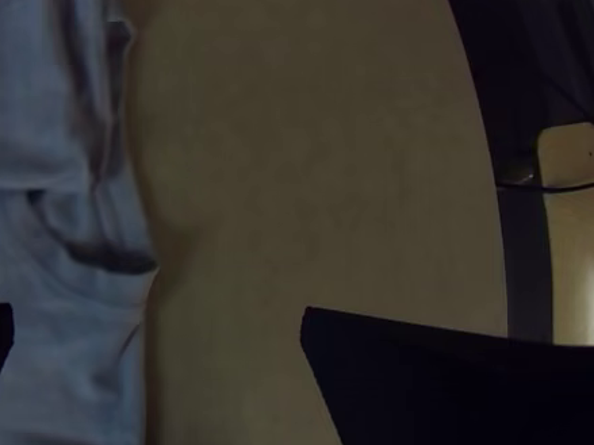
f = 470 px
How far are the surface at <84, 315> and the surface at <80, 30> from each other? 0.183 m
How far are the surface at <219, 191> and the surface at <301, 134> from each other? 0.068 m
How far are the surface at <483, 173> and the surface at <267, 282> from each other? 0.202 m
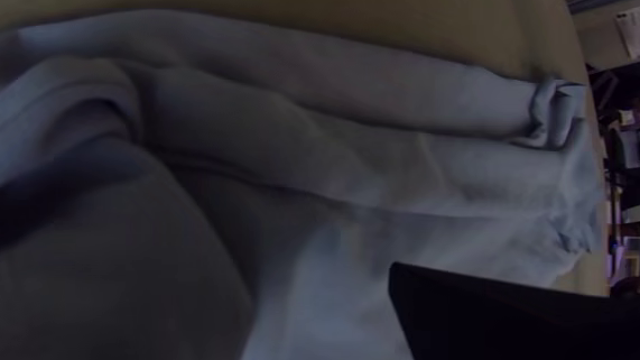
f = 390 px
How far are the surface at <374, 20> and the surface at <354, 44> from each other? 0.035 m
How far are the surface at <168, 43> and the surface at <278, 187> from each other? 0.062 m
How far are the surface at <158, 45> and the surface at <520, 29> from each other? 0.374 m
